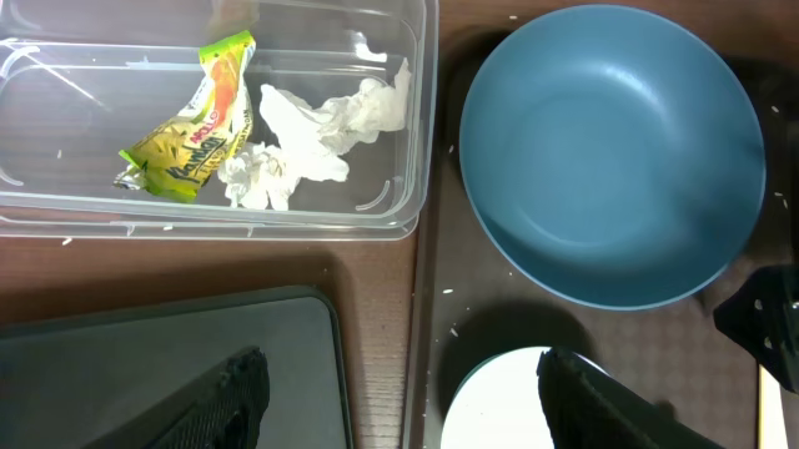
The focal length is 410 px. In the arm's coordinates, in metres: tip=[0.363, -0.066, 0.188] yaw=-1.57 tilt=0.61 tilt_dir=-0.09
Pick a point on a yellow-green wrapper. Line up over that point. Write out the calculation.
Yellow-green wrapper: at (194, 130)
Spot straight below the gripper: (384, 313)
Error right in the picture ≈ -0.124 m
Error up in the picture ≈ 0.117 m
Picture right, in the arm's axes = (cos(yaw), sin(yaw)) = (cos(-1.57), sin(-1.57)) = (0.001, -1.000)
Picture up, in the arm's axes = (-sin(yaw), cos(yaw)) = (1.000, 0.001)
Move = error right × picture right + error up × picture up = -0.124 × (0.001, -1.000) + 0.117 × (1.000, 0.001) = (0.117, 0.124) m
Goal = tip + move = (0.363, -0.066) + (0.117, 0.124) = (0.480, 0.058) m
Length of the move = √(0.117² + 0.124²) = 0.170 m
Lined up already (within 0.02 m)? 0.170 ≥ 0.02, so no
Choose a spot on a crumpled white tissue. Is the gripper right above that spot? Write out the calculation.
Crumpled white tissue: at (313, 139)
Spot straight below the gripper: (384, 313)
Error right in the picture ≈ -0.047 m
Error up in the picture ≈ 0.111 m
Picture right, in the arm's axes = (cos(yaw), sin(yaw)) = (cos(-1.57), sin(-1.57)) = (0.001, -1.000)
Picture up, in the arm's axes = (-sin(yaw), cos(yaw)) = (1.000, 0.001)
Move = error right × picture right + error up × picture up = -0.047 × (0.001, -1.000) + 0.111 × (1.000, 0.001) = (0.111, 0.047) m
Goal = tip + move = (0.363, -0.066) + (0.111, 0.047) = (0.474, -0.019) m
Length of the move = √(0.111² + 0.047²) = 0.121 m
Lined up (within 0.02 m)? 0.121 ≥ 0.02, so no
